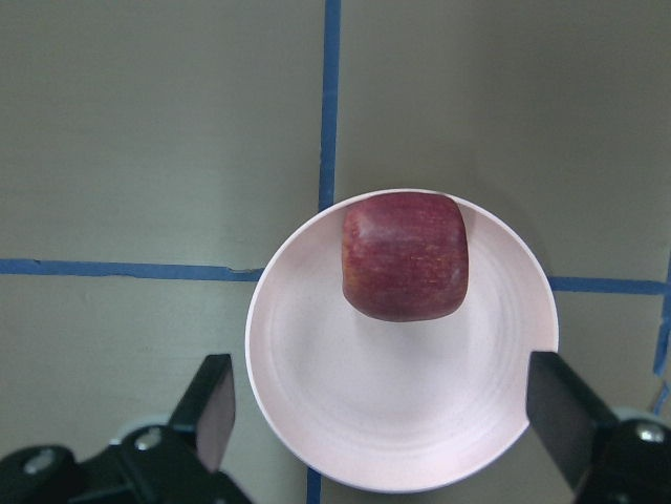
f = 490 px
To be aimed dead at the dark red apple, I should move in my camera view up.
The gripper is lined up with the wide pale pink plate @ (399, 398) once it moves 2.3 centimeters to the right and 9.7 centimeters down.
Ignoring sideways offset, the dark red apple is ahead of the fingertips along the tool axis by 9.1 centimeters.
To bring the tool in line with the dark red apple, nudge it right.
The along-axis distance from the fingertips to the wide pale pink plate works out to 16.0 centimeters.
